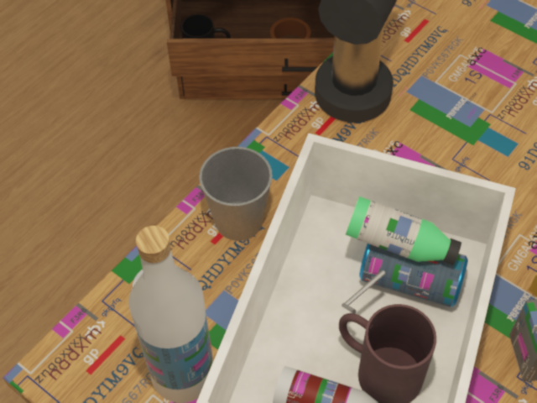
Prompt: How far is it from point (25, 159) over to the cup at pixel (234, 186)? Roughly is fine. Say it as you would aloud.
Response: forty-seven inches

Prompt: what depth is the mug at pixel (396, 346) at
Roughly is fine. Say it as you would aloud.
Response: forty-one inches

Prompt: What's the spatial distance between the bottle at pixel (401, 232) and the hex key at pixel (362, 290)? Roughly is fine. Say it as you would aloud.
Response: three inches

Prompt: Quick one: depth of the hex key at pixel (362, 290)? Roughly is fine. Say it as you would aloud.
Response: forty inches

Prompt: Quick one: the cup at pixel (234, 186) nearer the lens than point (478, 324)? Return a boolean.
Response: false

Prompt: Which is nearer in depth, point (25, 159) or the bottle at pixel (401, 232)?
Response: the bottle at pixel (401, 232)

